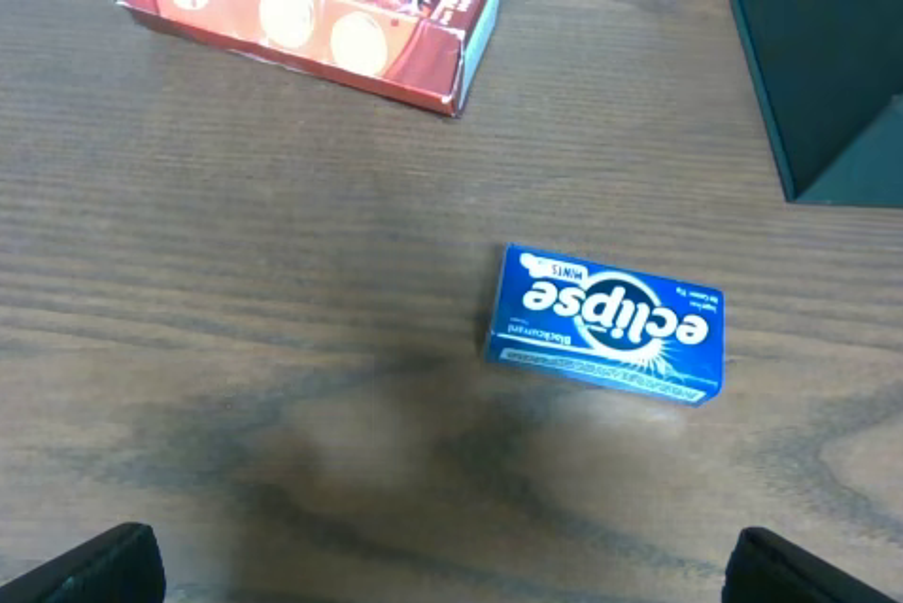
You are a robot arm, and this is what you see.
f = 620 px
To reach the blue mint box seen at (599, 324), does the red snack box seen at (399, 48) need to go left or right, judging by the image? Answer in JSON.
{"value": "right"}
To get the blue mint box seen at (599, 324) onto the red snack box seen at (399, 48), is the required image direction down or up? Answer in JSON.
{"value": "up"}
